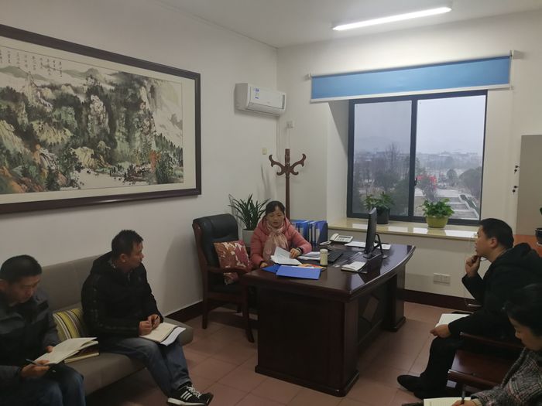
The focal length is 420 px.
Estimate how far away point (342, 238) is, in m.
4.418
